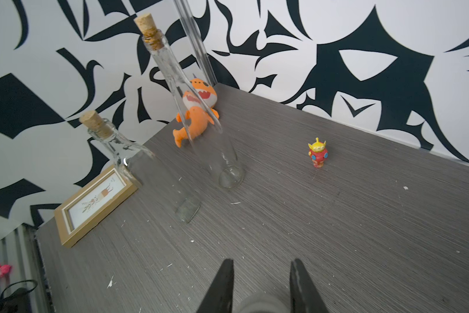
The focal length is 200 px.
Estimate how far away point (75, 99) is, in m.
0.549
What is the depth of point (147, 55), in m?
0.641
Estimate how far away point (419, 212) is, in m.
0.360
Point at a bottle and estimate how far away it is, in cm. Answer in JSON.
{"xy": [138, 164], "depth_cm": 31.9}
